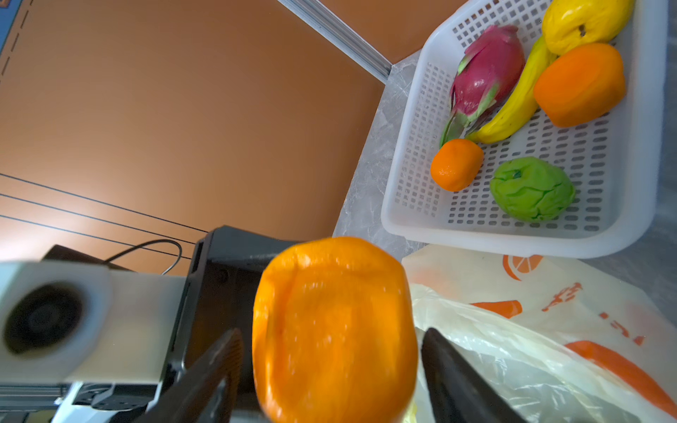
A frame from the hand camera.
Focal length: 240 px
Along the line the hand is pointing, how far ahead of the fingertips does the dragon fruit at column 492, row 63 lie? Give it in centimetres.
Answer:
About 30.7 centimetres
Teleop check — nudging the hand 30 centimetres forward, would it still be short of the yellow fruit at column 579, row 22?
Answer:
No
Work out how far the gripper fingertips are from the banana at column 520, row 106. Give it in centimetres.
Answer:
About 37.7 centimetres
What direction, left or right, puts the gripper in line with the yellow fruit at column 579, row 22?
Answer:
Right
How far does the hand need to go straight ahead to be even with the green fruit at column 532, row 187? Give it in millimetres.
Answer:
About 163 millimetres
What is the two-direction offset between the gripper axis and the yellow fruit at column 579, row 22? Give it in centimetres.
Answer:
28.2 centimetres to the right, then 13.8 centimetres up
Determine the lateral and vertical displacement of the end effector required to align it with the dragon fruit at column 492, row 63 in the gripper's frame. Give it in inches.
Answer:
8.9 inches to the right, then 4.0 inches up
